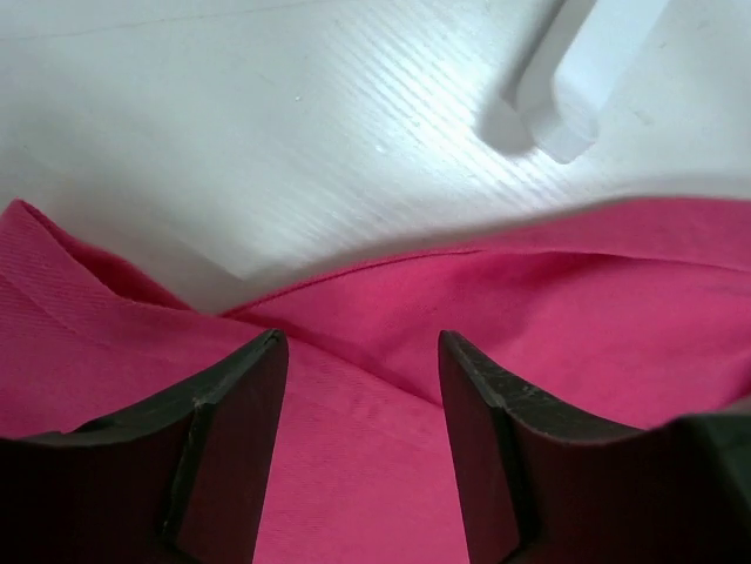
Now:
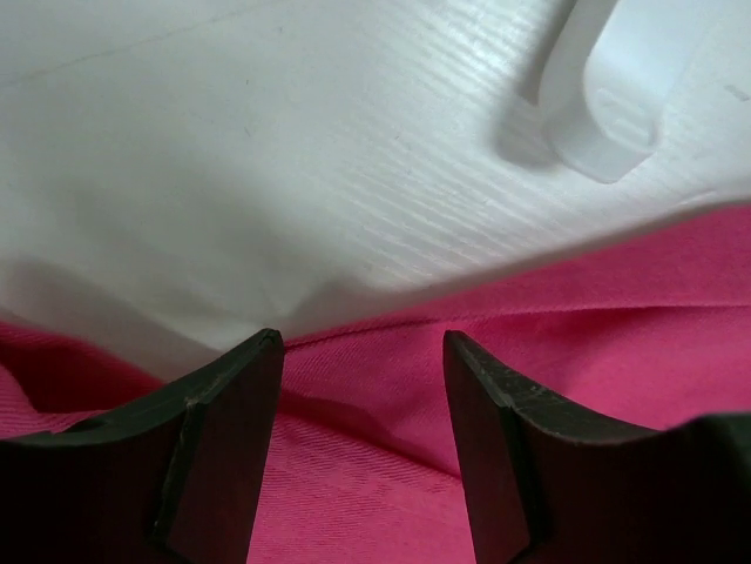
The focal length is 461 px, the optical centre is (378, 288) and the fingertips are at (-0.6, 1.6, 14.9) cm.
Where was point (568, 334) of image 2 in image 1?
[528, 283]
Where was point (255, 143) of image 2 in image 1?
[302, 109]
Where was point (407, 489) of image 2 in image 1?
[393, 413]
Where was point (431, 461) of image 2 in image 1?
[414, 388]
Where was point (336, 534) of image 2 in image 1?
[328, 456]
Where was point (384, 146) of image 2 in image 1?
[400, 123]
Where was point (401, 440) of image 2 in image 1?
[391, 370]
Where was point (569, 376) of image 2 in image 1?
[527, 310]
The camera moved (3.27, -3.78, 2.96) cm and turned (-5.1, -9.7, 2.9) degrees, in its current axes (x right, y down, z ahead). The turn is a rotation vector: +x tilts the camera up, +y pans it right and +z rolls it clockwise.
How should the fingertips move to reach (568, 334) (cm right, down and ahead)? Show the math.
Same point in image 1: (528, 283)
Lens distortion: small
With the camera's turn undone = (528, 283) rotated by (5.1, 9.7, -2.9) degrees = (620, 230)
Disparity in y = 230 - 334 = -104 px
Pixels from centre = 230 - 288 = -58 px
Depth = (focal length · move down - pixels from centre · move ahead) / disparity = (461 · (-3.78) - (-58) · 2.96) / (-104) = (-1742.58 - (-171.68)) / (-104) = -1570.9 / (-104) = 15.1 cm
Right of the camera = (x - centre x) · depth / focal length = (568 - 378) · 15.1 / 461 = 6.2 cm
Down from the camera = (y - centre y) · depth / focal length = (334 - 288) · 15.1 / 461 = 1.5 cm
From the fingertips = (right, down, depth) - fingertips = (6.2, 1.5, 15.1) - (-0.6, 1.6, 14.9) = (6.8, -0.1, 0.2) cm
Between the fingers? no
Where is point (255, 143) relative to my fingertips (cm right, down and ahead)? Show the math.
Same point in image 1: (302, 109)
Lens distortion: small
With the camera's turn undone = (302, 109) rotated by (5.1, 9.7, -2.9) degrees = (369, 65)
Disparity in x = 369 - 255 = 114 px
Pixels from centre = 369 - 378 = -9 px
Depth = (focal length · move right - pixels from centre · move ahead) / disparity = (461 · 3.27 - (-9) · 2.96) / 114 = (1507.47 - (-26.64)) / 114 = 1534.11 / 114 = 13.5 cm
Right of the camera = (x - centre x) · depth / focal length = (255 - 378) · 13.5 / 461 = -3.6 cm
Down from the camera = (y - centre y) · depth / focal length = (143 - 288) · 13.5 / 461 = -4.2 cm
From the fingertips = (right, down, depth) - fingertips = (-3.6, -4.2, 13.5) - (-0.6, 1.6, 14.9) = (-3.0, -5.8, -1.4) cm
Between the fingers? no
